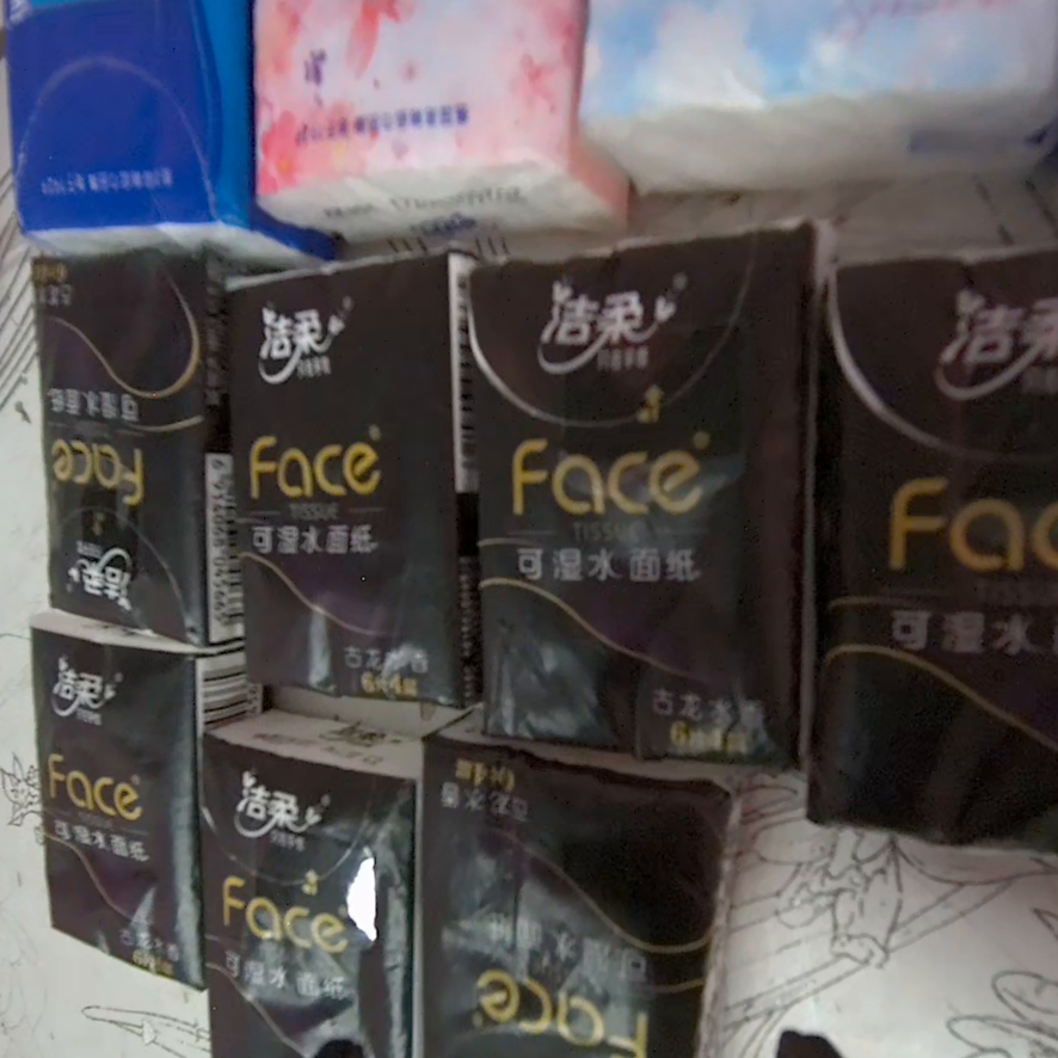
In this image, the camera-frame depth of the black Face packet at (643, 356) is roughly 4 inches.
